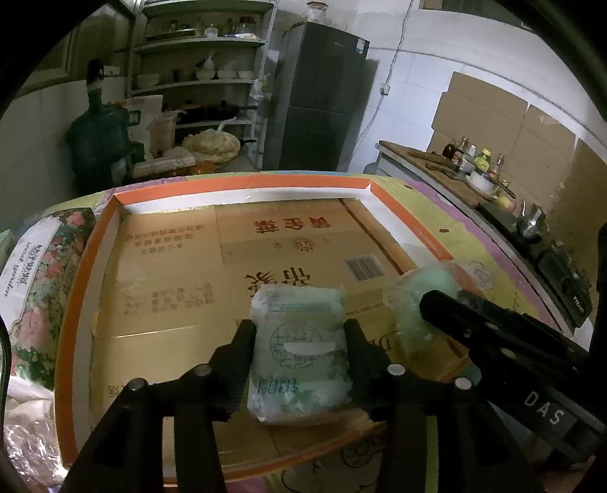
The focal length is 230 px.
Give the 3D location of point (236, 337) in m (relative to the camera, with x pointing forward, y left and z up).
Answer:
(0.096, 0.028, -0.032)

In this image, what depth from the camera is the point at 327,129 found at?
1671 mm

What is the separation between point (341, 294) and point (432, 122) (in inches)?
64.53

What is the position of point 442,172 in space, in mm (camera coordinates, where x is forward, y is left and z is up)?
(844, -633, 413)

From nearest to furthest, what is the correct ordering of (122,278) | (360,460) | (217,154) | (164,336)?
(360,460)
(164,336)
(122,278)
(217,154)

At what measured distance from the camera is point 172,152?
913mm

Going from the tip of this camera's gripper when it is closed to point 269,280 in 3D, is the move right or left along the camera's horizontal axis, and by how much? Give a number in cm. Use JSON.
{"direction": "left", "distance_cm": 2.2}

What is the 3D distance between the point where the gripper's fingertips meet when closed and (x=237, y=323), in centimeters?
3.9

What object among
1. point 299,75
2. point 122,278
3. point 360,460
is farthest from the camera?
point 299,75

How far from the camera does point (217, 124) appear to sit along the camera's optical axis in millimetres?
1431

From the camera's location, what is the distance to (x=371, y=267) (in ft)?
0.642

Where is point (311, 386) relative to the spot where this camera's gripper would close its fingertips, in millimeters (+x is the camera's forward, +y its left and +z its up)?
(-39, -5, -18)

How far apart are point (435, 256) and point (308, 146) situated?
180.5cm

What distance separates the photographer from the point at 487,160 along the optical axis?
0.861m

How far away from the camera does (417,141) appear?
1316 mm

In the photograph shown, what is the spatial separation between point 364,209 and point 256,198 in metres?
0.129

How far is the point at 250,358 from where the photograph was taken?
3.74 inches

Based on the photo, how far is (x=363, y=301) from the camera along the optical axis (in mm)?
167

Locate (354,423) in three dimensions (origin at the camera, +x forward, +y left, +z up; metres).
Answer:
(0.101, -0.028, -0.085)

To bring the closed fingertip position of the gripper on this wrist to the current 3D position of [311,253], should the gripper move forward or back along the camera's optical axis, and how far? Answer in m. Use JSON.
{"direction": "forward", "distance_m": 0.064}

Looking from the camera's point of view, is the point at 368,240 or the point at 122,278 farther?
the point at 368,240

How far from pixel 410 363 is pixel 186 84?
184.8 centimetres

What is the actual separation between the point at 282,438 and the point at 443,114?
65.98 inches

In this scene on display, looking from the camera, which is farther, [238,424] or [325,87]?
[325,87]

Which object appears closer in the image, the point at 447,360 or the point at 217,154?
the point at 447,360

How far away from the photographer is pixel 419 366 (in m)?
0.133

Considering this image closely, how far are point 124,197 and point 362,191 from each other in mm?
269
